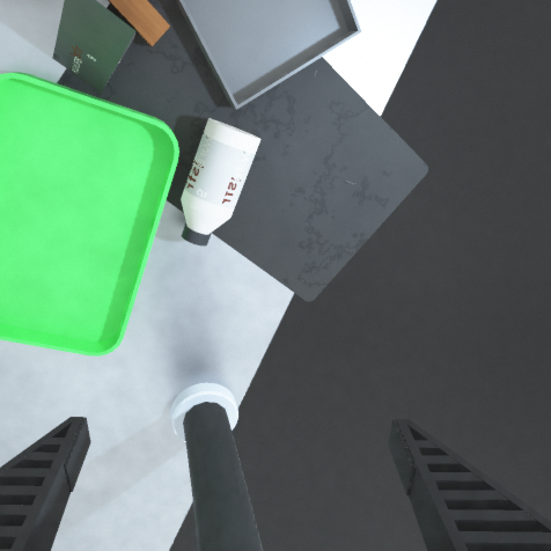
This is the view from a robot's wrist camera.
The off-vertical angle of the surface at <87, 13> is 24 deg.
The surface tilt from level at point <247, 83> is 0 deg.
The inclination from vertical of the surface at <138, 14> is 90 deg.
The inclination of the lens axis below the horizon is 61 deg.
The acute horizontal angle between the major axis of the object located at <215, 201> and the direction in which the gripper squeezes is 69 deg.
